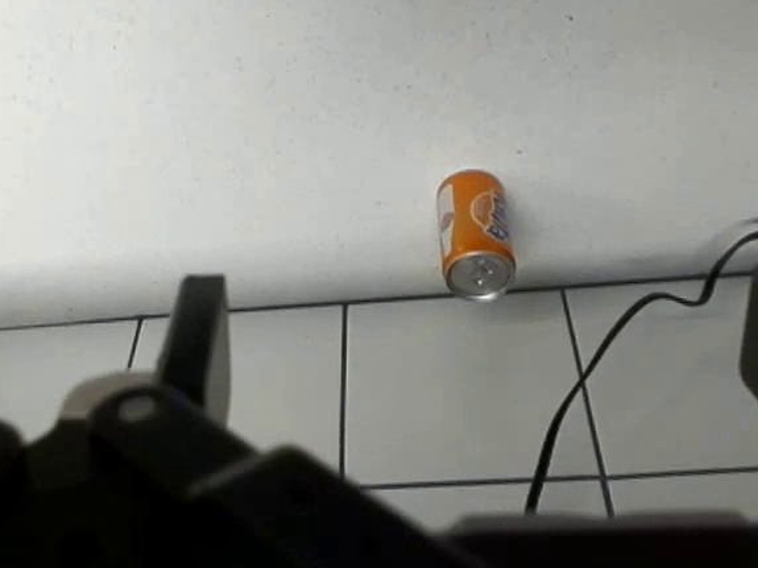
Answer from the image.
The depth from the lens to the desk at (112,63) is 75.5 centimetres.
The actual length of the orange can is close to 10.6 centimetres.
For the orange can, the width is 5.4 centimetres.
